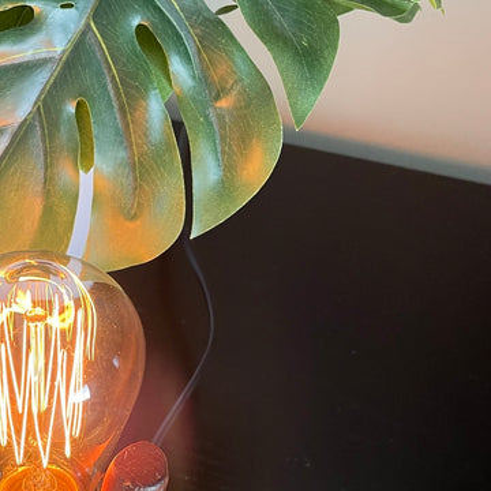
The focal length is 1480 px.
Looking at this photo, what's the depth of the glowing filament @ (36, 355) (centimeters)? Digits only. 49.1
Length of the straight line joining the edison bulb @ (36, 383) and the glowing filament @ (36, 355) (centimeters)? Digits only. 1.1
